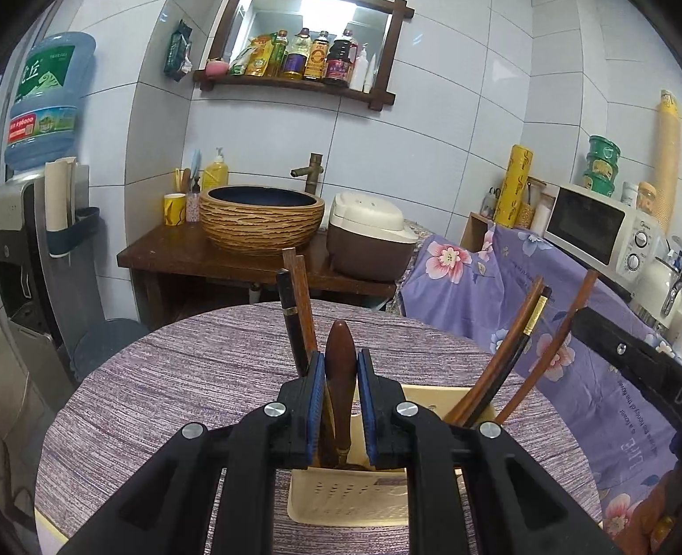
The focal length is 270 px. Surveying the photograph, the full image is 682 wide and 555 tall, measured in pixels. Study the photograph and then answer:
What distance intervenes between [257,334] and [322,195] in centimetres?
75.1

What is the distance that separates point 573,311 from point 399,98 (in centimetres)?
108.0

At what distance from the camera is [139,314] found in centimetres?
71.4

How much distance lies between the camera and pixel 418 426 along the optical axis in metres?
0.07

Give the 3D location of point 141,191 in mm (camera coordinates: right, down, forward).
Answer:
(-615, -272, 642)

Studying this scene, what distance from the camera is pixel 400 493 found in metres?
0.13

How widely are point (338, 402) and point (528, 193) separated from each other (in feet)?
3.91

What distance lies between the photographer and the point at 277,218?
2.093 feet

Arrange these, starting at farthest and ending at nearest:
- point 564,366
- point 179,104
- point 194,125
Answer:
point 194,125, point 179,104, point 564,366

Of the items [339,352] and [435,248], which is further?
[435,248]

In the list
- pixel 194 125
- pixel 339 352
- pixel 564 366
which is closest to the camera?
pixel 339 352

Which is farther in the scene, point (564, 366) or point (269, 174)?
point (269, 174)

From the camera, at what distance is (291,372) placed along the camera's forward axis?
0.36 metres

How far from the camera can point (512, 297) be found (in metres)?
0.82

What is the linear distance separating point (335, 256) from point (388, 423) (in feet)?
2.03

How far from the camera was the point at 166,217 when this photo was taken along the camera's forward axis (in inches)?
31.68

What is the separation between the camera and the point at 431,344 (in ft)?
1.57

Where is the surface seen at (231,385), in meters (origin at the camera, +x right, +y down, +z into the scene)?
(-0.142, 0.140, 0.312)

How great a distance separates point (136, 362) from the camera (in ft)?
0.95

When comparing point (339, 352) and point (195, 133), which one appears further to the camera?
point (195, 133)

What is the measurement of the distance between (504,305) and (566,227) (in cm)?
37.9

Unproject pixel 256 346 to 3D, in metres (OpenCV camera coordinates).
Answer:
(-0.130, 0.104, 0.392)

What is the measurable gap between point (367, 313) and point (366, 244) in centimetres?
17.1
